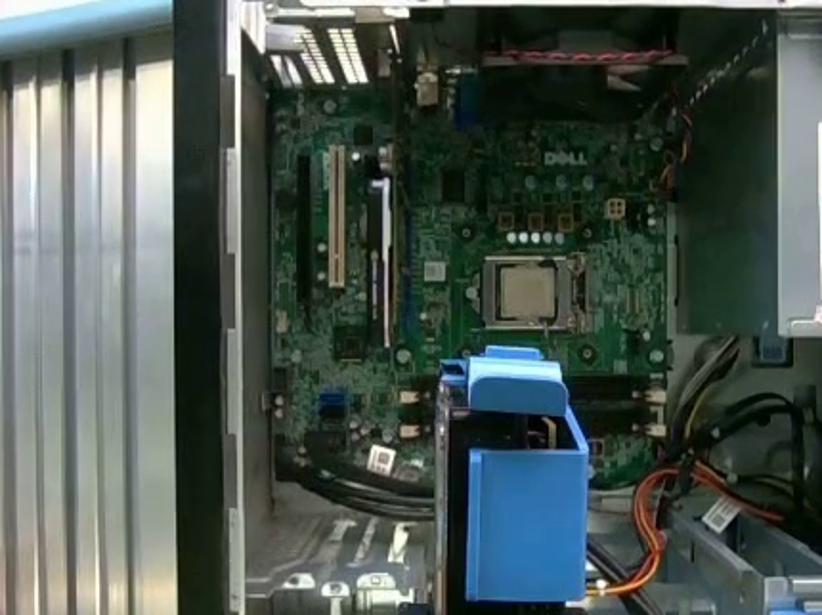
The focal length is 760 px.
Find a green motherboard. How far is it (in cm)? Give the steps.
Location: (434, 237)
Edge pixels: (273, 268), (665, 303)
Size in the image = sqrt((665 - 273)**2 + (303 - 268)**2) = 394 px
True size ~ 24.4 cm
Distance from the camera = focal length * true size / size in the image = 760 * 24.4 / 394 = 47.1 cm
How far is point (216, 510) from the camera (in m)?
0.311
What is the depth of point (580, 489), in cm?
12.1
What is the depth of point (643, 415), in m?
0.459
